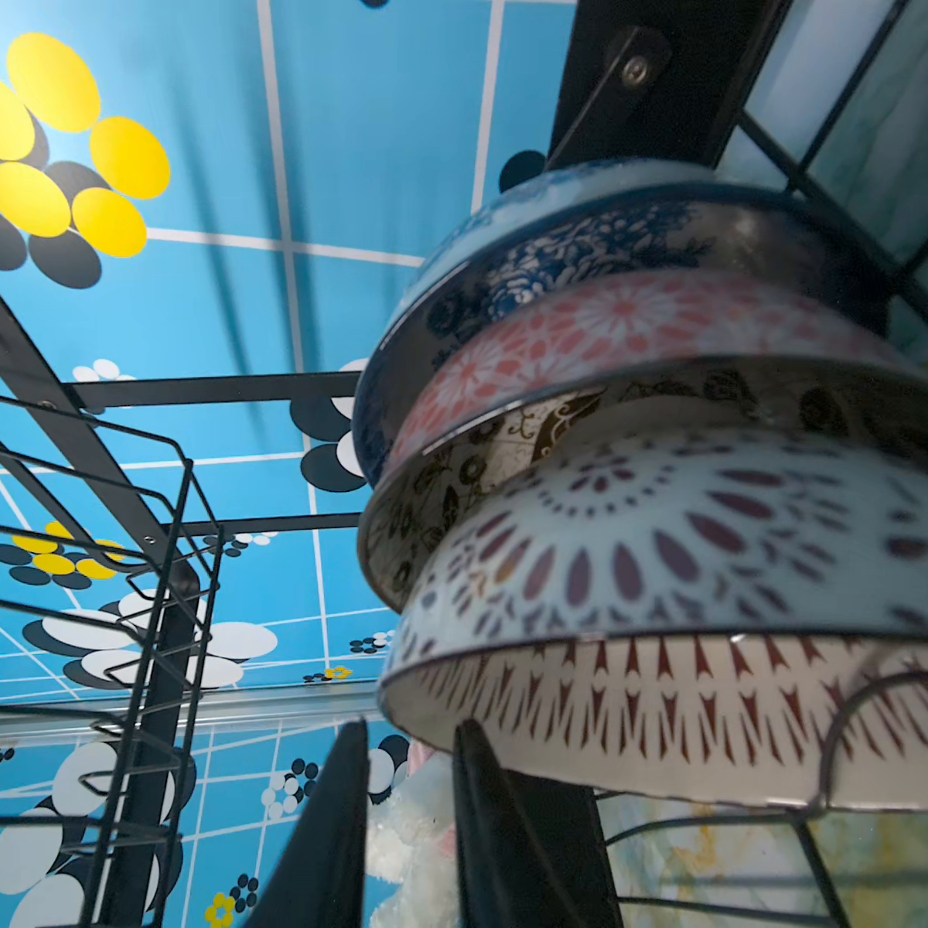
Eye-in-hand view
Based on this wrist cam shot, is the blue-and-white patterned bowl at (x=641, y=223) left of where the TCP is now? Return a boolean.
False
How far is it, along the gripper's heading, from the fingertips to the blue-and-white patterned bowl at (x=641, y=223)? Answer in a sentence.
Depth-wise, along the approach, the blue-and-white patterned bowl at (x=641, y=223) lies in front of the fingers by 2.7 centimeters.
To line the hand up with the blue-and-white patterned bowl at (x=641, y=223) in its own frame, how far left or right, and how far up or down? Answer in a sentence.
To center the blue-and-white patterned bowl at (x=641, y=223) on the tool axis, the gripper moves 3.8 centimeters to the right and 8.2 centimeters up.
